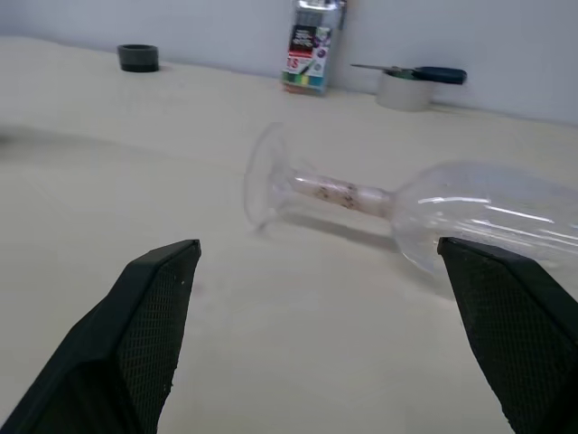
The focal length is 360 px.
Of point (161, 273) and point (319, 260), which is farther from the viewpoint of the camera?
point (319, 260)

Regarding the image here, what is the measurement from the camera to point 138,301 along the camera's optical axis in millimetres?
65

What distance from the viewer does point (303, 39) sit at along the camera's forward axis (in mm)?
562

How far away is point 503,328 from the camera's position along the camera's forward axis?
0.074 metres

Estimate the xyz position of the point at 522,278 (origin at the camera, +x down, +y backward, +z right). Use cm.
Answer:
(1.2, -7.1, 4.8)

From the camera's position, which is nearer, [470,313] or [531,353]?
[531,353]

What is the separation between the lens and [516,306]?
70 mm

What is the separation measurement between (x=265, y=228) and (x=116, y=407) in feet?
0.609

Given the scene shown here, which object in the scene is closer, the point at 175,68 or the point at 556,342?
the point at 556,342

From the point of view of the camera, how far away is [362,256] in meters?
0.224

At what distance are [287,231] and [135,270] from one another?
0.563 ft

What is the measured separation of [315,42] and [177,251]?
0.555 m

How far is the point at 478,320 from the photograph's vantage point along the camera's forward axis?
0.083m

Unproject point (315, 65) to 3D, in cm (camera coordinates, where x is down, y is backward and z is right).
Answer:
(-24.0, -56.0, 4.8)

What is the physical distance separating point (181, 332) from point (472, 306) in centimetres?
7.0

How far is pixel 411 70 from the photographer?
573 millimetres

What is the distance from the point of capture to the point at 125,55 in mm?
600

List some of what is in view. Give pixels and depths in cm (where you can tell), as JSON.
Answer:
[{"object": "marker-pen case", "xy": [310, 44], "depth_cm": 56.0}, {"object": "toppled wine glass", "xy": [405, 204]}]
